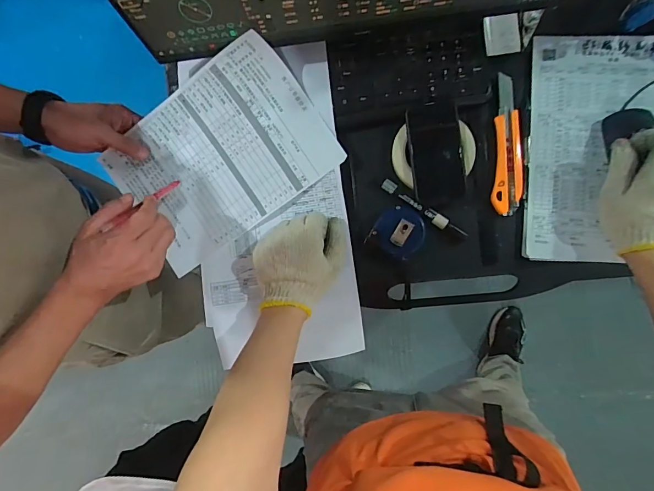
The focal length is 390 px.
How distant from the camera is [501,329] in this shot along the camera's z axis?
1358 mm

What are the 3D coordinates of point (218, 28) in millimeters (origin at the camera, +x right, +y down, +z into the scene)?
(-132, -262, 471)

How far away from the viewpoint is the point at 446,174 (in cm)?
52.0

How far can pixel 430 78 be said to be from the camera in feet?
1.70

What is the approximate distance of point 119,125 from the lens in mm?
532

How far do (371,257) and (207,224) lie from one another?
23.8 centimetres

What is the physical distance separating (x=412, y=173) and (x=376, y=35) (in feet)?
0.64

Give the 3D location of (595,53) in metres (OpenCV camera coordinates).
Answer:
(0.355, -0.254, 0.513)

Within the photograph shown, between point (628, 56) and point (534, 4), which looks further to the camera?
point (628, 56)

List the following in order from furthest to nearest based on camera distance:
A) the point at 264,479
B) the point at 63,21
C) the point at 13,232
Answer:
1. the point at 63,21
2. the point at 13,232
3. the point at 264,479

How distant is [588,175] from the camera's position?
0.50 m

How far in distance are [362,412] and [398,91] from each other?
1.698ft

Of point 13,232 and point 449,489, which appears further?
point 13,232

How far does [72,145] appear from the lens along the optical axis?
523 millimetres

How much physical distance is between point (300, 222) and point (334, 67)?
0.712 ft

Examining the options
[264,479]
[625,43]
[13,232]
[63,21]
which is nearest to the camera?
[264,479]

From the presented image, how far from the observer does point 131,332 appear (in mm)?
624

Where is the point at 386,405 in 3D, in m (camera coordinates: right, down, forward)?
(0.100, 0.272, 0.660)

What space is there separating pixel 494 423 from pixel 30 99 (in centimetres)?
72.3

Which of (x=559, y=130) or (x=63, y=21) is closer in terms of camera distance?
(x=559, y=130)

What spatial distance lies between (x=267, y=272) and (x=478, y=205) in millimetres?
294

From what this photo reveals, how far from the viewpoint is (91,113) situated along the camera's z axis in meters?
0.51

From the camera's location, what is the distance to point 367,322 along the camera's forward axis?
1.43 metres
